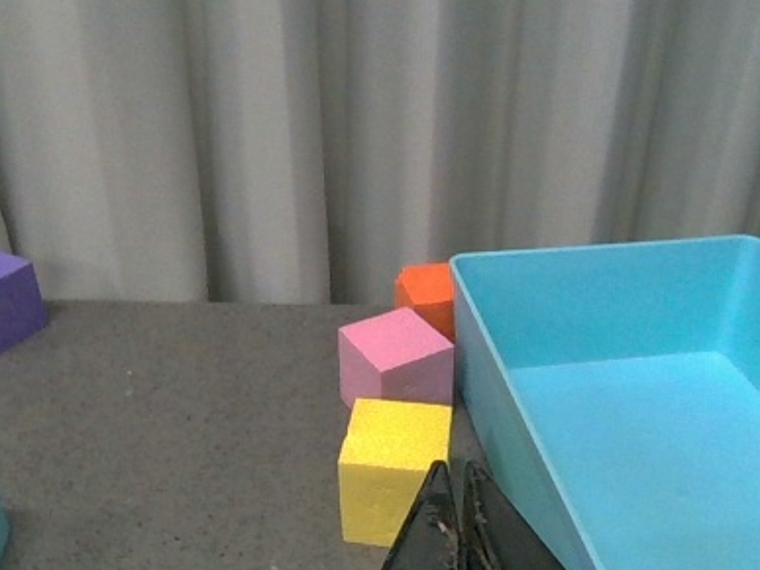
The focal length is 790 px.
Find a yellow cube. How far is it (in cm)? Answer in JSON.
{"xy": [393, 443], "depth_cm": 43.5}
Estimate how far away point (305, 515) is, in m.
0.478
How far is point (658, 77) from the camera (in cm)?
65.9
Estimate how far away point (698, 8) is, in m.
0.630
